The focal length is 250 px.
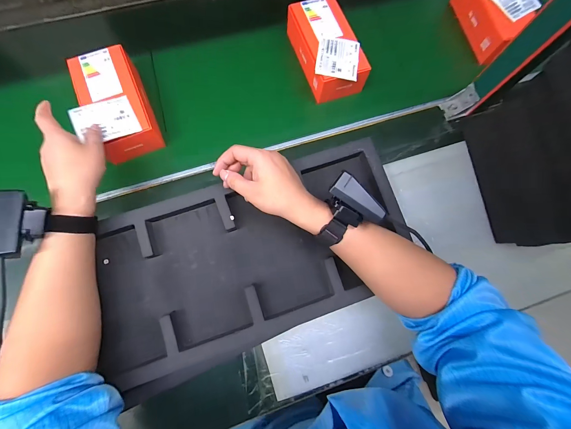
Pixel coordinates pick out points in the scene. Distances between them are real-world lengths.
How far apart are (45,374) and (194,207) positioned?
9.23 inches

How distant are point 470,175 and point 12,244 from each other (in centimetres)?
66.0

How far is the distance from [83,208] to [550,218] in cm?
58.8

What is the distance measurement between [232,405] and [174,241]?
261mm

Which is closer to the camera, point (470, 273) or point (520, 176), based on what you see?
point (470, 273)

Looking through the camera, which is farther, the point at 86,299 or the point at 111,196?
the point at 111,196

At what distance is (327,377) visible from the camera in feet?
1.258

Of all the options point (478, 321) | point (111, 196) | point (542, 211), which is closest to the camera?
point (478, 321)

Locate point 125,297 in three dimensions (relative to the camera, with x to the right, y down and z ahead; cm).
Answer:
(-22.4, 11.6, 35.1)

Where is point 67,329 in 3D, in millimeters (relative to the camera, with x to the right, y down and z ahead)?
(-238, 126, 272)

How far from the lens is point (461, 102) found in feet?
1.600

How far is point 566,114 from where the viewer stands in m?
0.296

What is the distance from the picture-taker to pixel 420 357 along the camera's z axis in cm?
30.1

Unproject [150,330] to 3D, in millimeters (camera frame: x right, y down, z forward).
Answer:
(-182, 157, 337)

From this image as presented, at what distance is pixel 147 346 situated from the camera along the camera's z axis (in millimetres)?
331

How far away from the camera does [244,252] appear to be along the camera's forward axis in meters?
0.374

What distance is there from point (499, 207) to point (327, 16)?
458 mm

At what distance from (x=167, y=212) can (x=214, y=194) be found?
71 mm

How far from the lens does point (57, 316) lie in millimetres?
267

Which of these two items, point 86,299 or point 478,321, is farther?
point 86,299

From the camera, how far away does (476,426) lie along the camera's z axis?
0.750ft

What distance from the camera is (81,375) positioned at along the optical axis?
10.67 inches

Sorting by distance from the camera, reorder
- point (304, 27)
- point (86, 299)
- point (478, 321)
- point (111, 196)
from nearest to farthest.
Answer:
point (478, 321) < point (86, 299) < point (111, 196) < point (304, 27)
